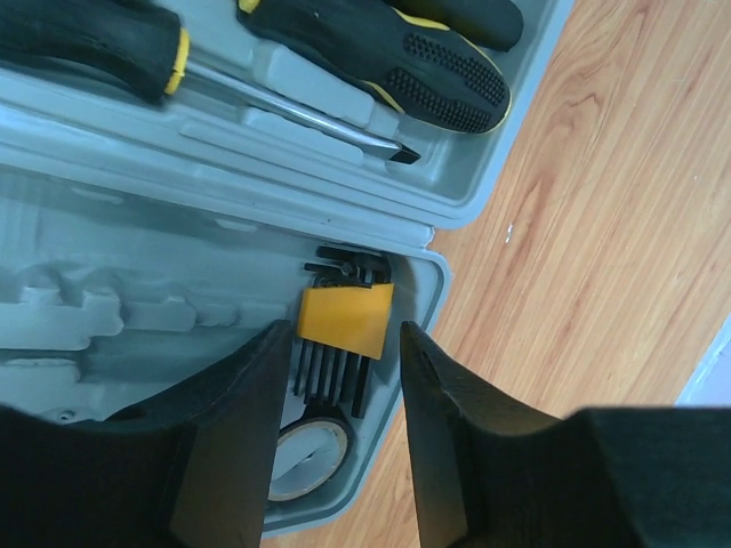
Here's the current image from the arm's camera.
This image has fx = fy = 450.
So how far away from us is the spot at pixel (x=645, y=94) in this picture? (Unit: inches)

8.5 inches

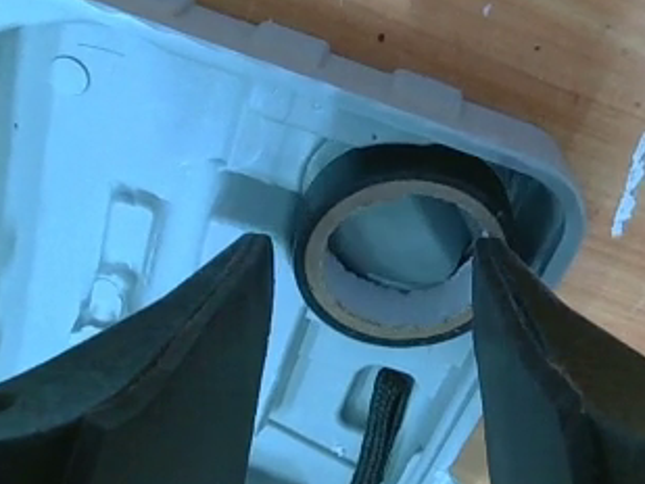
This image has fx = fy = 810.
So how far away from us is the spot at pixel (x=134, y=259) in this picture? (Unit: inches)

7.3 inches

